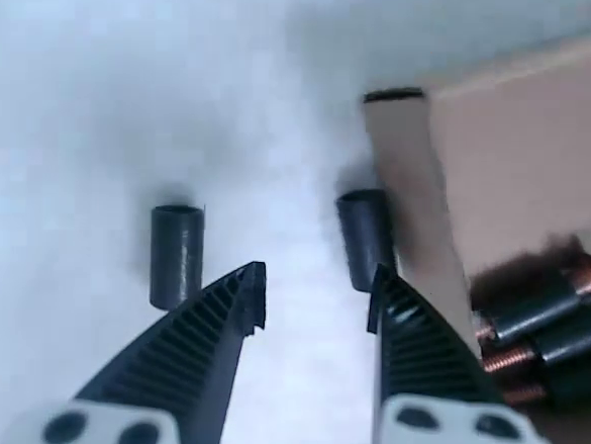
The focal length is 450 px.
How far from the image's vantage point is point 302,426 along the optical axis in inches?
7.56

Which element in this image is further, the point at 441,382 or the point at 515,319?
the point at 515,319

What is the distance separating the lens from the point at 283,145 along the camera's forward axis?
0.536 ft

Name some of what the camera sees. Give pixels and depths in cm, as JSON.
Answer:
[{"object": "cardboard box", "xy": [511, 162], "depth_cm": 17.4}]

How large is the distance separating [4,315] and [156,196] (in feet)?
0.226

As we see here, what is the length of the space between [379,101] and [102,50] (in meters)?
0.092

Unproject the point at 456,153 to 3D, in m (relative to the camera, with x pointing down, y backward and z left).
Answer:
(-0.026, -0.170, -0.060)

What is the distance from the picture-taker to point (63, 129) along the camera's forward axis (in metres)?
0.151

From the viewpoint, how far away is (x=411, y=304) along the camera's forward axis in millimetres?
115

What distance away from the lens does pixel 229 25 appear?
15.2 centimetres

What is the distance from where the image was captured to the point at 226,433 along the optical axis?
0.616ft

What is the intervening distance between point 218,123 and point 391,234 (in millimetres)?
74

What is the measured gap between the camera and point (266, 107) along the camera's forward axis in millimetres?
159

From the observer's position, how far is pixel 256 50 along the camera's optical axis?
15.5cm

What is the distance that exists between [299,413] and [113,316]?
8.4 cm

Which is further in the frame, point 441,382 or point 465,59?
point 465,59

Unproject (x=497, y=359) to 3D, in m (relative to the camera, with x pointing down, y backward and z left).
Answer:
(0.054, -0.181, -0.080)

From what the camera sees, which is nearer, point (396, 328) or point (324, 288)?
point (396, 328)
